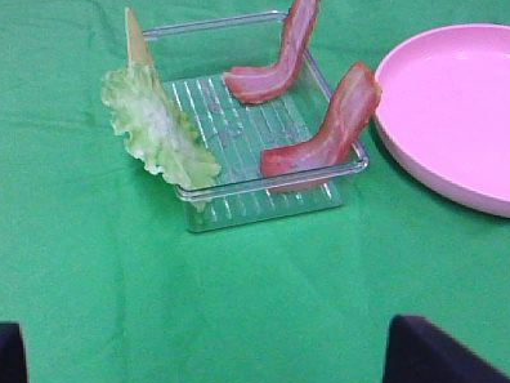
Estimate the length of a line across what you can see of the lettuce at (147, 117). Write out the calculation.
True size ≈ 9.7 cm
Edges: (117, 70), (194, 189)
Apparent size = sqrt((194 - 117)^2 + (189 - 70)^2) = 142 px
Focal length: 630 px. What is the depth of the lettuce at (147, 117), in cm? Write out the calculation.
Distance = focal length * true size / apparent size = 630 * 9.7 / 142 = 43.0 cm
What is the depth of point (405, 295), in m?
0.42
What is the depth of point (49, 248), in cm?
44.3
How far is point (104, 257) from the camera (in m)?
0.44
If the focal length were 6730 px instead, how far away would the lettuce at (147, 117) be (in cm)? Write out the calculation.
Distance = focal length * true size / apparent size = 6730 * 9.7 / 142 = 459.7 cm
